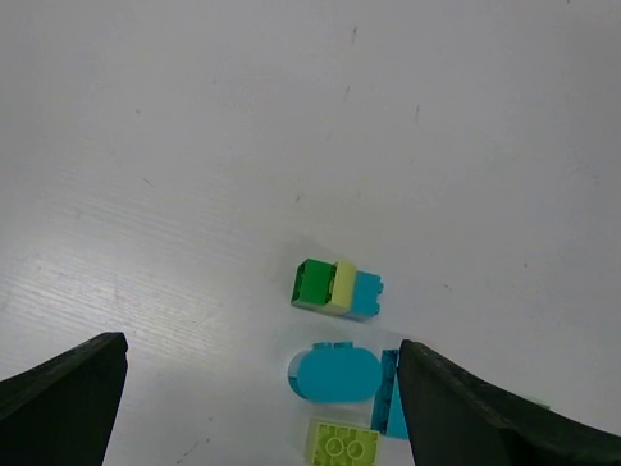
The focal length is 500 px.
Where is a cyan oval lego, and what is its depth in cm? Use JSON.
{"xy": [332, 371], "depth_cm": 35.4}
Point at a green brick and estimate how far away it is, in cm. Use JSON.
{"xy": [337, 447], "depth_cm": 36.2}
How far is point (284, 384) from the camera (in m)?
0.377
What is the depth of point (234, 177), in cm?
39.2
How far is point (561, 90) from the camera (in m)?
0.462
